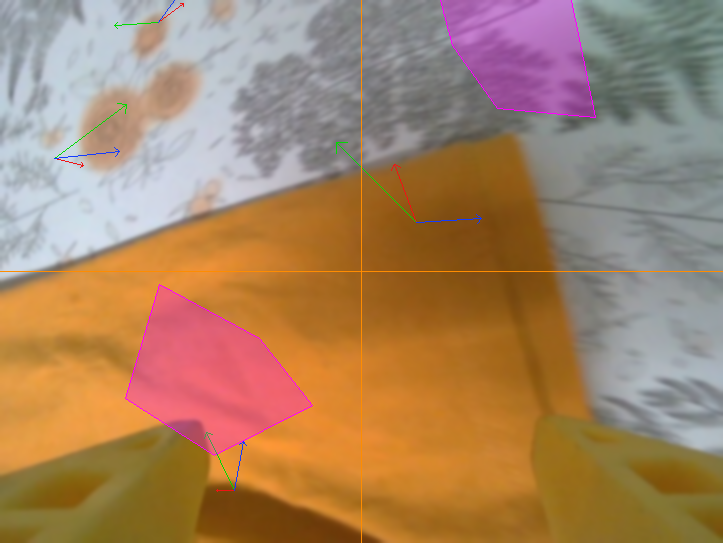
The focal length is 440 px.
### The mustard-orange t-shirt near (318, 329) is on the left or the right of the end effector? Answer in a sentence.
Horizontally, the mustard-orange t-shirt near (318, 329) is offset from the gripper to the left.

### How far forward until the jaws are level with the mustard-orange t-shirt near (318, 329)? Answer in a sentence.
In the pointing direction, the distance still to close between the jaws and the mustard-orange t-shirt near (318, 329) is 3in.

